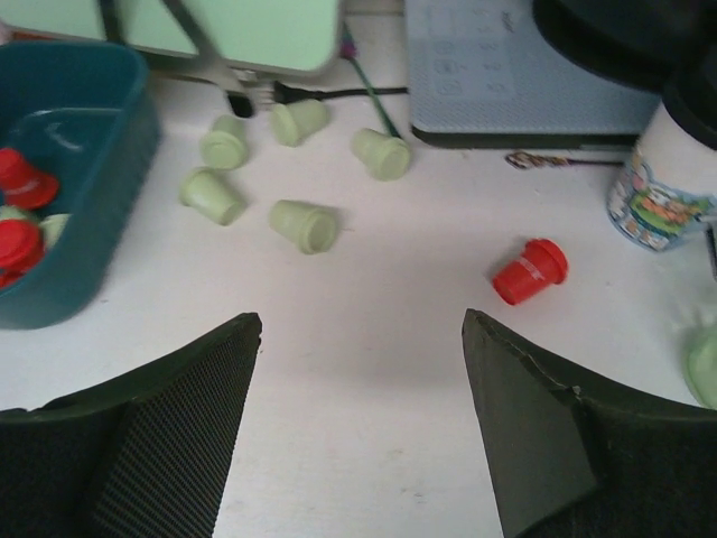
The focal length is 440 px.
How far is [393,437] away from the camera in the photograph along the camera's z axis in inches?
10.43

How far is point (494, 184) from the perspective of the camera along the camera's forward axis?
362 millimetres

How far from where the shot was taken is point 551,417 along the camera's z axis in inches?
3.16

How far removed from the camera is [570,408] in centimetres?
7.3

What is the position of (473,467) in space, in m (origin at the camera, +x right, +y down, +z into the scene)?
(0.065, 0.115, 0.256)

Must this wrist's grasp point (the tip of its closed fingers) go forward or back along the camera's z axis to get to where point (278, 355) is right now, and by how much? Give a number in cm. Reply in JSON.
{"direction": "forward", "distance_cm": 14.2}

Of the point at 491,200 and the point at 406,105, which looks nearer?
the point at 491,200

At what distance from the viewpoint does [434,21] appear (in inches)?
15.57

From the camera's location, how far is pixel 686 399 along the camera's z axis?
273mm

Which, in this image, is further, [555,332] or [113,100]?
[113,100]

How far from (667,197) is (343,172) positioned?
23.4 cm

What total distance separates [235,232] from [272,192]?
0.047 metres

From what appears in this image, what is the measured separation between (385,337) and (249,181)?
0.585ft

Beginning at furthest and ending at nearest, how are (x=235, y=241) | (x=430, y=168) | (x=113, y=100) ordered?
(x=113, y=100) > (x=430, y=168) > (x=235, y=241)

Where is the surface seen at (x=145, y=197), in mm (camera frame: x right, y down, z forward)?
(-179, -61, 361)

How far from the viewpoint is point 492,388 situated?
11.7cm

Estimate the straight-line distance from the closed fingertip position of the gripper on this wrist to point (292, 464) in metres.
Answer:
0.149

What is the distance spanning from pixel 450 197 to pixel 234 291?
0.183m

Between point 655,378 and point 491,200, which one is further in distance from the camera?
point 491,200

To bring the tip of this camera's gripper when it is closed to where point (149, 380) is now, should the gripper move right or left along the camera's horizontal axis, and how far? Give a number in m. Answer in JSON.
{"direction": "left", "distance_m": 0.037}

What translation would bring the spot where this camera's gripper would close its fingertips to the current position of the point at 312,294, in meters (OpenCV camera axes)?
(-0.030, -0.002, 0.165)

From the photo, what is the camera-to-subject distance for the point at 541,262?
0.946 ft

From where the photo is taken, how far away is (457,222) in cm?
34.3

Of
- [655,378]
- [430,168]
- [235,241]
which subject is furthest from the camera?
[430,168]

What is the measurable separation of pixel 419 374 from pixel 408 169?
0.175 metres

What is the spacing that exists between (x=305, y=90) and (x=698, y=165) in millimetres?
308

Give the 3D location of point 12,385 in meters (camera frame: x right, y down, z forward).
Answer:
(-0.228, 0.074, 0.284)
